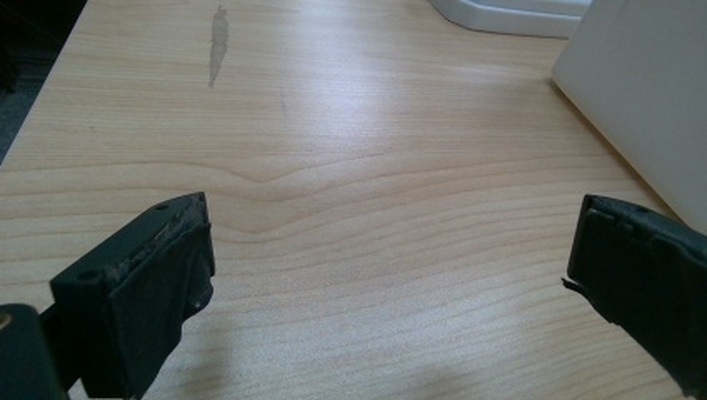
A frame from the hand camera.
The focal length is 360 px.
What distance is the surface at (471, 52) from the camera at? ~26.1 centimetres
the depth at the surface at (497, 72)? ~24.8 centimetres
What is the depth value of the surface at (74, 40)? ~18.0 centimetres
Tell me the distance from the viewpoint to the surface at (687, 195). ~17.1 centimetres
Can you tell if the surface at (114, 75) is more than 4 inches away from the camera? yes
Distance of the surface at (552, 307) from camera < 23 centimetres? yes
